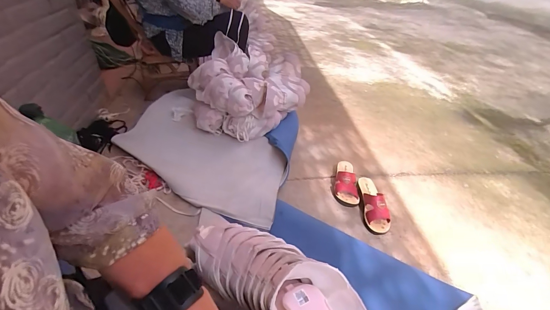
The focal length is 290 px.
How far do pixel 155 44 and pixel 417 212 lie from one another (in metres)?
1.364

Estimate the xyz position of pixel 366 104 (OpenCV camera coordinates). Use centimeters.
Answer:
(52.2, -28.6, 163.4)

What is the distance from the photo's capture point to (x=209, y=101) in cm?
122.3

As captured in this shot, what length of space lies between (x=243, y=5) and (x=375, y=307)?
137.5cm

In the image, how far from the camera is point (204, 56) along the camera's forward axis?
1433mm

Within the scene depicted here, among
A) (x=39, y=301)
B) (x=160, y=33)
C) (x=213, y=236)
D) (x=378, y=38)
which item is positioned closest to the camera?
(x=39, y=301)

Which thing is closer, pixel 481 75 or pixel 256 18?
pixel 256 18

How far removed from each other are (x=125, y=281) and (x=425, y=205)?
104.2 centimetres

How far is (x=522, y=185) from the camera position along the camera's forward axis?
3.839 feet

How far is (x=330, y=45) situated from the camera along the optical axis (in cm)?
245.3

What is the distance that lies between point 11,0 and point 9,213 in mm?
1173

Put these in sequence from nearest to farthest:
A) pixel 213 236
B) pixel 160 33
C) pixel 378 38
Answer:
pixel 213 236, pixel 160 33, pixel 378 38

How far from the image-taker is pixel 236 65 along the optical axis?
1.329m

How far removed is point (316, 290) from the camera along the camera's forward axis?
53.7cm

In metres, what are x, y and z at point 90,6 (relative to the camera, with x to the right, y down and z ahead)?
(-1.484, -1.195, 2.297)

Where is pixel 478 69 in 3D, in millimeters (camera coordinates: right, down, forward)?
(1492, -625, 2095)

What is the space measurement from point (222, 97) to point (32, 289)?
1.005 m

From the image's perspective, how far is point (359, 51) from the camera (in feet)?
7.652

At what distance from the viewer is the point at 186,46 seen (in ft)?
4.510

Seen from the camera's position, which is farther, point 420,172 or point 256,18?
point 256,18

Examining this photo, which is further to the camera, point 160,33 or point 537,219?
point 160,33

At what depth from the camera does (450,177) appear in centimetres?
117.6

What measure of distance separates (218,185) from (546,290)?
3.459 feet
